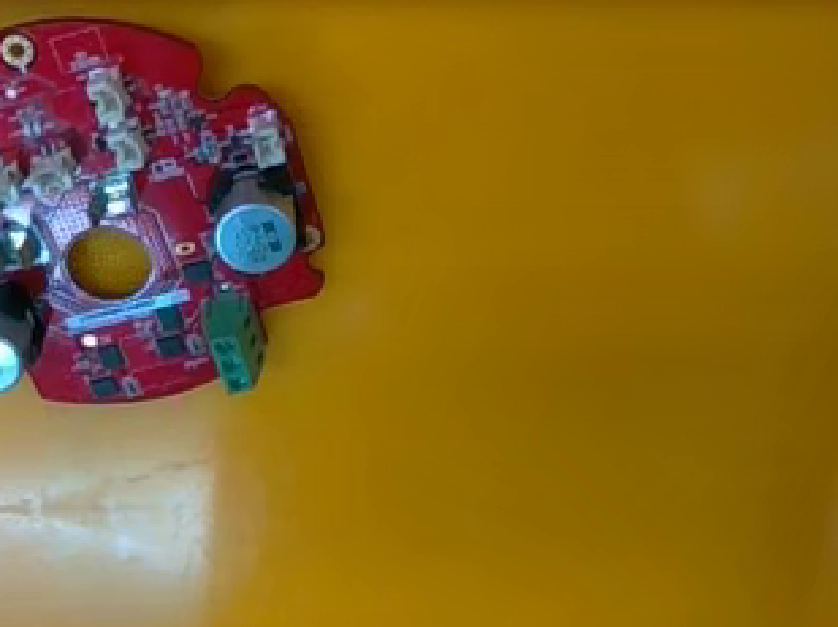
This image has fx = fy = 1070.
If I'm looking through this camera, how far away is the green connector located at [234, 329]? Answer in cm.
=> 22.3
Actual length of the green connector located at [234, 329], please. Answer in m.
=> 0.021
